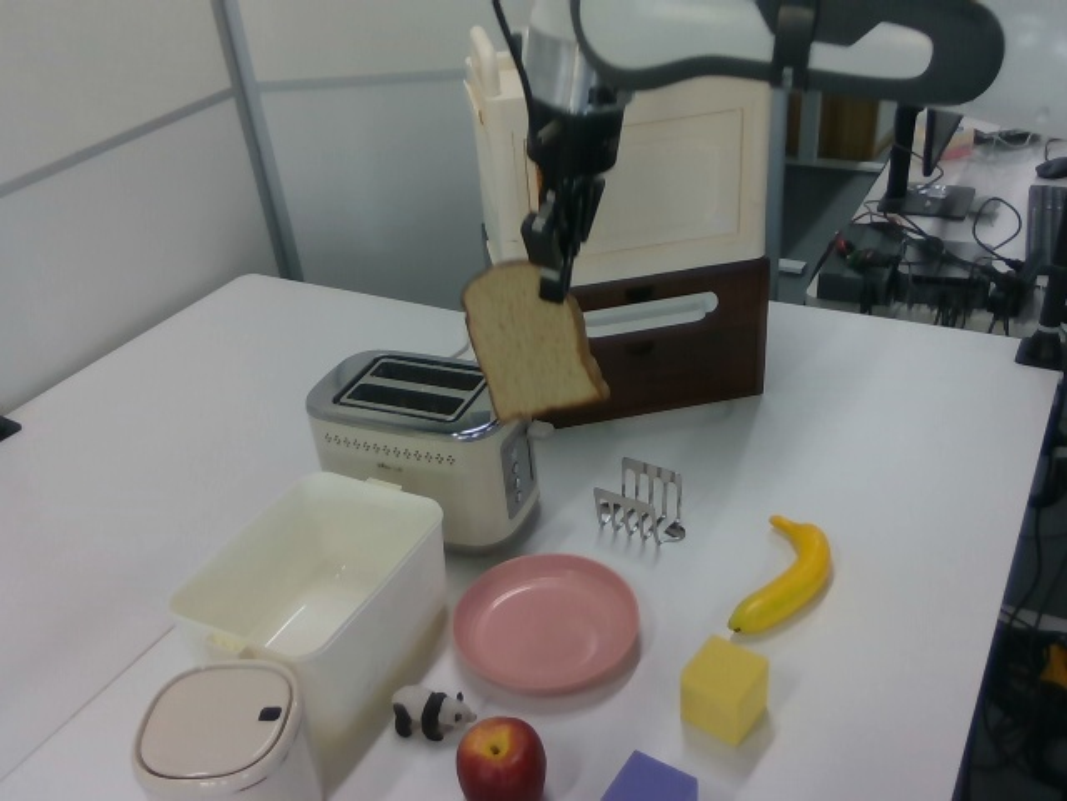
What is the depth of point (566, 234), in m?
0.857
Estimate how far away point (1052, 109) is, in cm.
58.0
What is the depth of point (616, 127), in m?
0.801
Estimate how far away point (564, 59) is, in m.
0.747
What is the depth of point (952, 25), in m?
0.556
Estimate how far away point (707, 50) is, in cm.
61.1
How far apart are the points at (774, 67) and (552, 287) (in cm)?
32.7
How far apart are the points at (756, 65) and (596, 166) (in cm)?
21.7
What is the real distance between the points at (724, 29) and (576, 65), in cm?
17.1
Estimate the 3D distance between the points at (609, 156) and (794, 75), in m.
0.230
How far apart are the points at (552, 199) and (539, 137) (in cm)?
5.0
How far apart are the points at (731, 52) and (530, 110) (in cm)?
23.1
